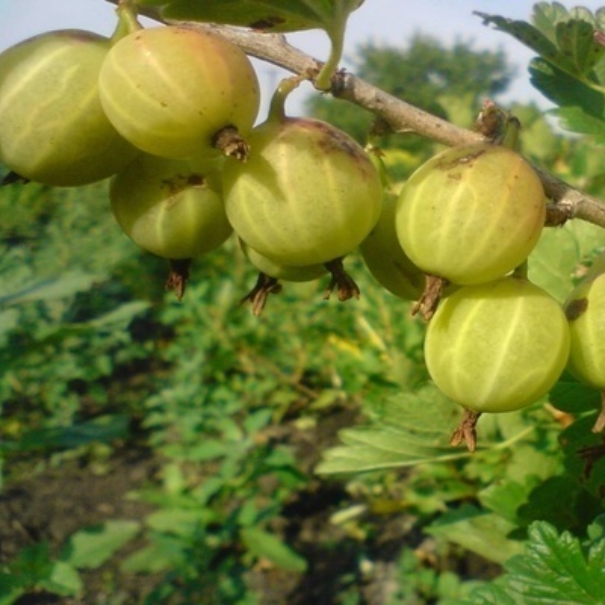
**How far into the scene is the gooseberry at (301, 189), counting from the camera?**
~14.6 cm

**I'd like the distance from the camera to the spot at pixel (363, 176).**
~15.0 cm

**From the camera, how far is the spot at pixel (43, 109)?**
~14.6 cm

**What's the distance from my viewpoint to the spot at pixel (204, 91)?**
~14.1 cm

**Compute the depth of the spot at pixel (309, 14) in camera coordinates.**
~14.7 cm

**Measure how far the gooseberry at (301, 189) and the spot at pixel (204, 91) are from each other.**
~1.6 cm

